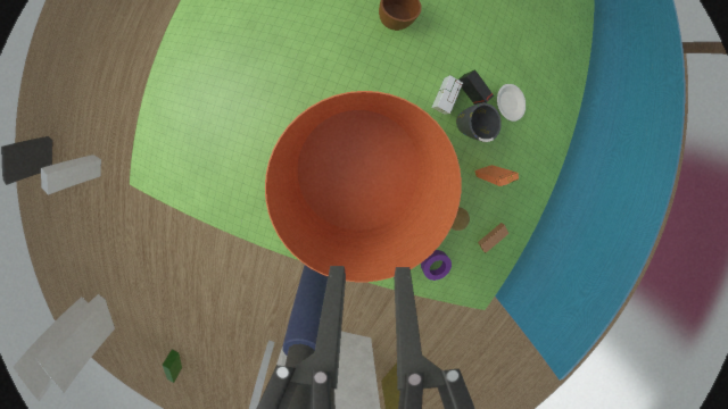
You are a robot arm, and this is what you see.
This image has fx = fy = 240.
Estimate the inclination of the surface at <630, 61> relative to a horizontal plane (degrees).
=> 90
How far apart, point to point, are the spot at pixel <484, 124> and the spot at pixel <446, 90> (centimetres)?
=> 8.3
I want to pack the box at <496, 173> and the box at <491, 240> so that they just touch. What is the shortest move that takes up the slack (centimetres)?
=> 10.6
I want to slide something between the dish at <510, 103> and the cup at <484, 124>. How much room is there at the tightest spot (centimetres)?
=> 4.1
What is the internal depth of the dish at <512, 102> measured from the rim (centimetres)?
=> 0.9
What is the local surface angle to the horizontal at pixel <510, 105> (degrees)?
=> 1
